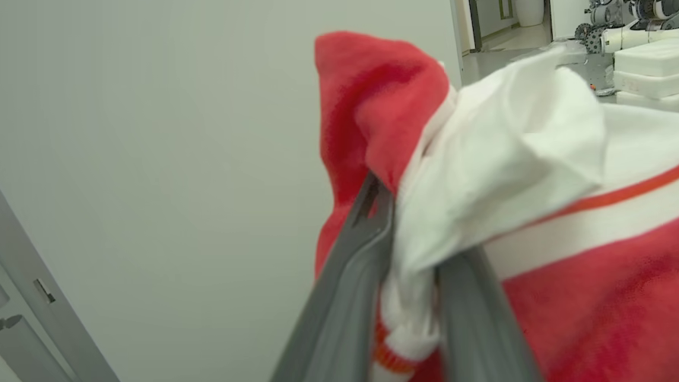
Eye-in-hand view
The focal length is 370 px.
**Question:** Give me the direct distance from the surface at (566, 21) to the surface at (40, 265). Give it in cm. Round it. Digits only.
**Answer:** 376

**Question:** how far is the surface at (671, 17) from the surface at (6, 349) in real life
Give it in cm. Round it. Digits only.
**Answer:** 312

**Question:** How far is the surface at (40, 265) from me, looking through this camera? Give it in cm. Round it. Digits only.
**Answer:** 49

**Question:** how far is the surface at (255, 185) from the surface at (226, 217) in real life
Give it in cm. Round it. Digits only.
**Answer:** 7

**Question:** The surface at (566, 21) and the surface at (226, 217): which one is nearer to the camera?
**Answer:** surface at (226, 217)

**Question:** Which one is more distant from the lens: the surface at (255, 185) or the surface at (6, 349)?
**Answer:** surface at (255, 185)

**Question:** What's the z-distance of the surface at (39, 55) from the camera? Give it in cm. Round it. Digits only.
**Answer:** 44

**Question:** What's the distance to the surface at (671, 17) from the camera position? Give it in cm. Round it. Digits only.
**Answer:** 193

